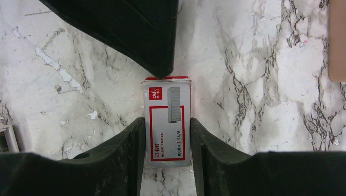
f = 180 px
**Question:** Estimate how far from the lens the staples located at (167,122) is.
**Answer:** 138mm.

